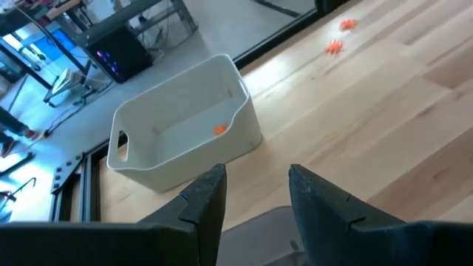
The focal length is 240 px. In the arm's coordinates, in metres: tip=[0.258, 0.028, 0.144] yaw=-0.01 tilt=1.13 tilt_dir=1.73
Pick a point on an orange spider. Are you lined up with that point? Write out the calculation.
Orange spider: at (349, 24)
Going straight down, the gripper lands at: (307, 265)
Error right in the image ≈ 0.148 m
Error up in the image ≈ 0.374 m
Image right, in the arm's axes = (cos(yaw), sin(yaw)) = (cos(-0.01), sin(-0.01)) = (1.000, -0.010)
Image up, in the arm's axes = (-sin(yaw), cos(yaw)) = (0.010, 1.000)
Move = error right * image right + error up * image up = 0.148 * (1.000, -0.010) + 0.374 * (0.010, 1.000) = (0.152, 0.373) m
New position = tip + move = (0.258, 0.028) + (0.152, 0.373) = (0.410, 0.401) m
Distance to move = sqrt(0.152^2 + 0.373^2) = 0.403 m
Lined up (within 0.02 m)? 0.403 >= 0.02, so no
